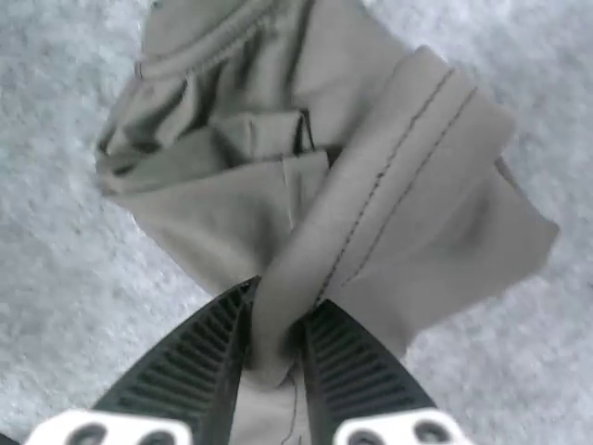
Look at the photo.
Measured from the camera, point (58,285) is 213 millimetres away.
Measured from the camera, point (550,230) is 197 millimetres away.
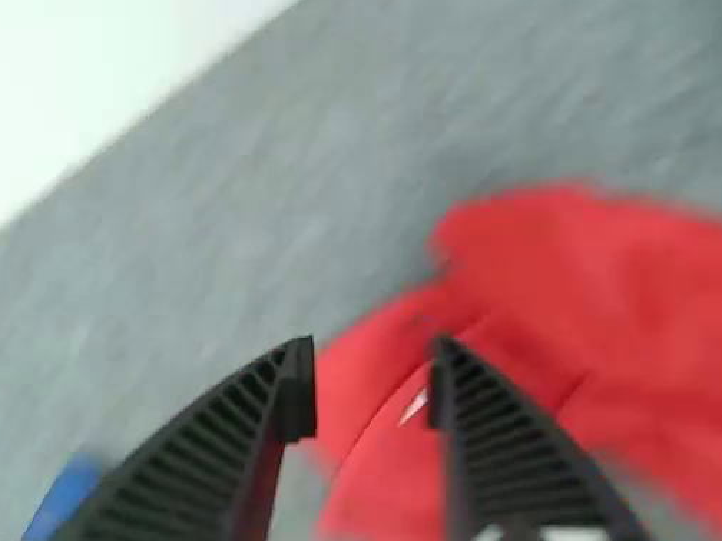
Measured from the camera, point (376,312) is 343 millimetres away.
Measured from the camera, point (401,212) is 363 millimetres away.
